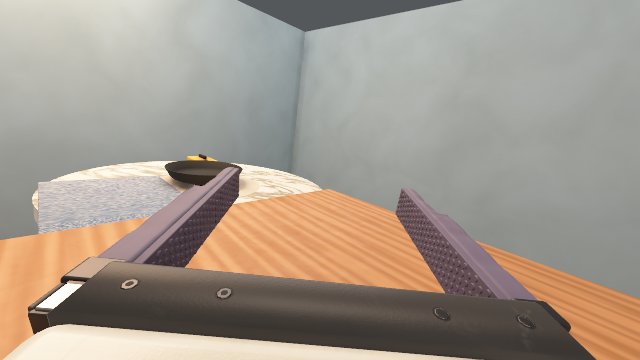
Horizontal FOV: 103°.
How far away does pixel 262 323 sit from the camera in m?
0.060

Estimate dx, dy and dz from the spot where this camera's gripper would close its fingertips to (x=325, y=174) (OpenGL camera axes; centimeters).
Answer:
(4.4, 5.4, -185.8)

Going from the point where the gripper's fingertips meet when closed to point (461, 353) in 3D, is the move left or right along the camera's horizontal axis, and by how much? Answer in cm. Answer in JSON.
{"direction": "right", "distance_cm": 3.3}

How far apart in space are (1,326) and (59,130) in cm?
136.1

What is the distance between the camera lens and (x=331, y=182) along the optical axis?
202.9cm

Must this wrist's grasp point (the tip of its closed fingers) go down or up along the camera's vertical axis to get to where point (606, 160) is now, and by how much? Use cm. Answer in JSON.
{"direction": "up", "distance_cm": 8.7}

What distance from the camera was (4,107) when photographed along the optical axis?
109.2 cm

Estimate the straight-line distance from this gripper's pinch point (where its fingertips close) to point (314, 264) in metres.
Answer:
0.307

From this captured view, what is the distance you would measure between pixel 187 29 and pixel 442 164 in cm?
166.4

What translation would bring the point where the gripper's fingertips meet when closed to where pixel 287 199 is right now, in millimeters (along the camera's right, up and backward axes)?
(-106, -54, -628)

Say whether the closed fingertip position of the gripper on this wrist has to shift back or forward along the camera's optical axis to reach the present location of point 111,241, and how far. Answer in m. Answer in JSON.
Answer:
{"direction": "forward", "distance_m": 0.261}

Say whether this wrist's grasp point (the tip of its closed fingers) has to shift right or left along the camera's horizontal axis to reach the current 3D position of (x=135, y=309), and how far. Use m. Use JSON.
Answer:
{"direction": "left", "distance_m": 0.043}

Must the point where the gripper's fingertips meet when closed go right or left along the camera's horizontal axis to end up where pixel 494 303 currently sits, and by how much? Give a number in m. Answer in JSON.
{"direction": "right", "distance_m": 0.052}

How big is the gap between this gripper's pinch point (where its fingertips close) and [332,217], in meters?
0.529

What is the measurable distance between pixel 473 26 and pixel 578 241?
1.105 m

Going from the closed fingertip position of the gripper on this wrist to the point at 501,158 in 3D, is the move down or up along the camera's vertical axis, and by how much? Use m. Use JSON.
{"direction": "up", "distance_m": 0.115}

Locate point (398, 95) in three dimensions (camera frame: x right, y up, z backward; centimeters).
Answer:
(48.7, 52.4, -159.6)

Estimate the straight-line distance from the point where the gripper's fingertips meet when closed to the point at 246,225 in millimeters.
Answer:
445

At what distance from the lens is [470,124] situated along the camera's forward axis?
1341mm

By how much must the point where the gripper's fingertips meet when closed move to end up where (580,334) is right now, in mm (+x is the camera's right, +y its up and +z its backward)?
(386, -219, -173)
